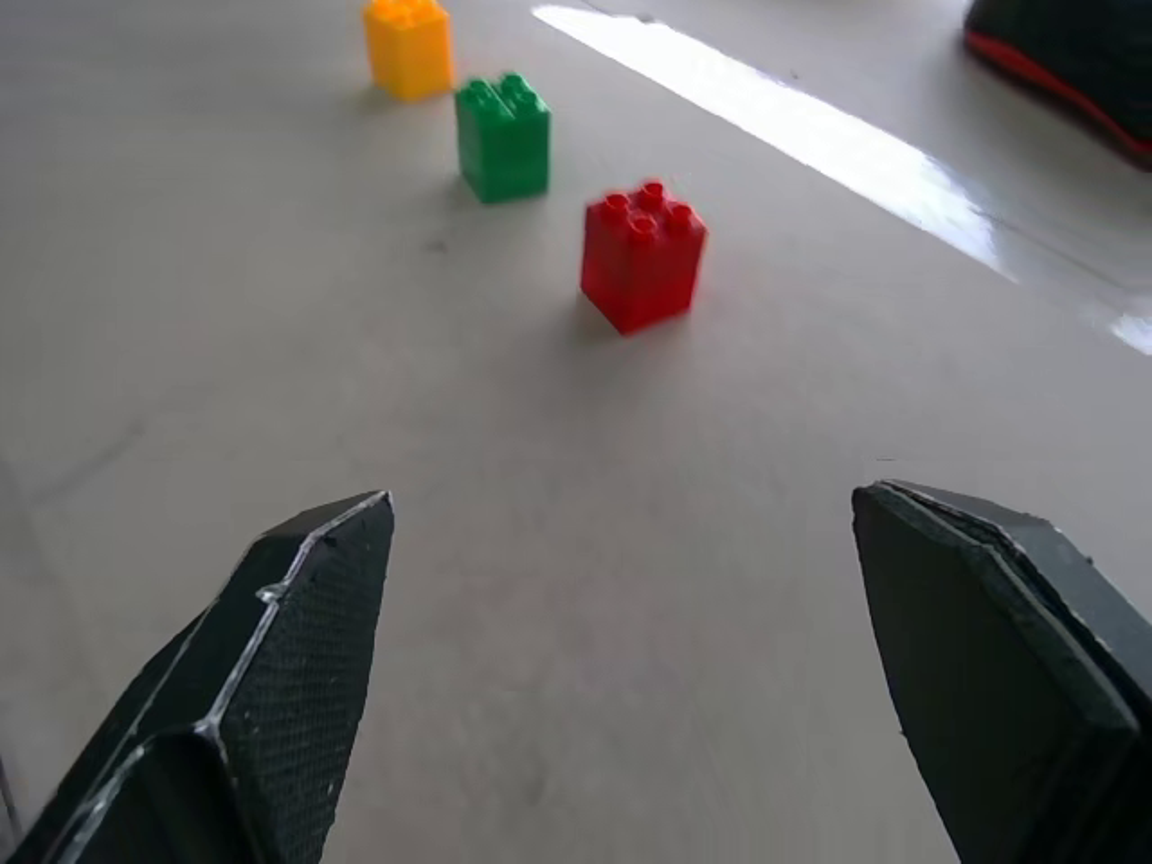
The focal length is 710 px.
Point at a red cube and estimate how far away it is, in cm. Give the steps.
Location: (643, 254)
Opposite edges: (638, 329), (649, 180)
Size in the image = sqrt((649 - 638)**2 + (329 - 180)**2) = 149 px
Actual size ~ 5.1 cm
Distance = focal length * actual size / size in the image = 710 * 5.1 / 149 = 24.3 cm
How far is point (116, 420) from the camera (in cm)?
21.7
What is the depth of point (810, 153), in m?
0.33
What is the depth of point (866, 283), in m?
0.27
